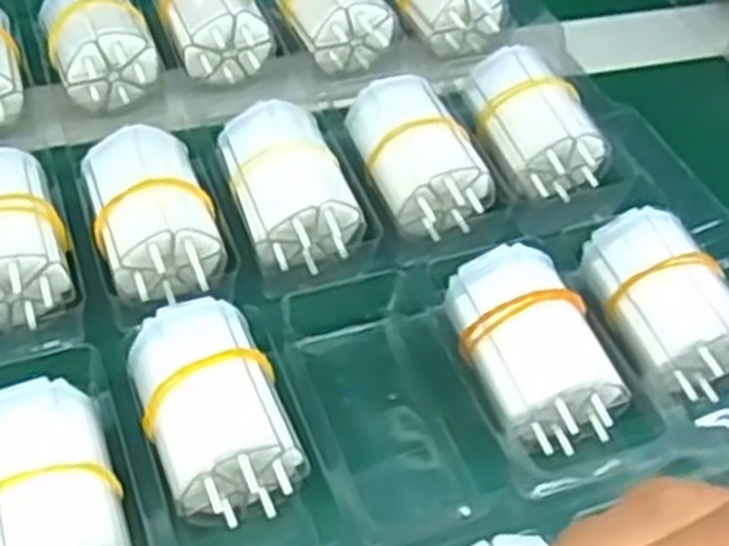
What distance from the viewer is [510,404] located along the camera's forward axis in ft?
1.014

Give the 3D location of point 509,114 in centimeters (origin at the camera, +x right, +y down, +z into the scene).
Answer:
(5.6, -6.2, 38.6)

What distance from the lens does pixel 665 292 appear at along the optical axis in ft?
1.086

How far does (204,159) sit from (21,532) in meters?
0.153

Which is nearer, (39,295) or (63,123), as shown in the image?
(39,295)

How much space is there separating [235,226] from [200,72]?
0.093 metres

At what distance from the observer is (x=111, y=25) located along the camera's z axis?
37.9 cm

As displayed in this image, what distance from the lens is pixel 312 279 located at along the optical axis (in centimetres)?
35.2

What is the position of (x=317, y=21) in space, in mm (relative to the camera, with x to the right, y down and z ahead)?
(-20, -105, 410)

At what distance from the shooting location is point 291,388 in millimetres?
303

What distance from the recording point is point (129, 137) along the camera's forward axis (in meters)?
0.351

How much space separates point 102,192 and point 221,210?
0.137ft

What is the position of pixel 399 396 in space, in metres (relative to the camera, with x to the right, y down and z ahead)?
(0.011, 0.040, 0.331)

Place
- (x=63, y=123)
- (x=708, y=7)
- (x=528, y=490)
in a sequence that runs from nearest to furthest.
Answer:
(x=528, y=490) → (x=63, y=123) → (x=708, y=7)

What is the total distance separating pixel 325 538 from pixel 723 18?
32.1 cm

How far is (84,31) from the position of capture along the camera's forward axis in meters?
0.378

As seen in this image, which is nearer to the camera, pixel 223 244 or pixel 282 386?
pixel 282 386

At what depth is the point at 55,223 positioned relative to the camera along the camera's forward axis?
12.94 inches

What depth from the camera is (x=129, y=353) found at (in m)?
0.302

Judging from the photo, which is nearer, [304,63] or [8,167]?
[8,167]

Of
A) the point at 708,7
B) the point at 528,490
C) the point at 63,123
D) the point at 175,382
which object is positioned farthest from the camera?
the point at 708,7

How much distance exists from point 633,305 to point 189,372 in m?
0.148
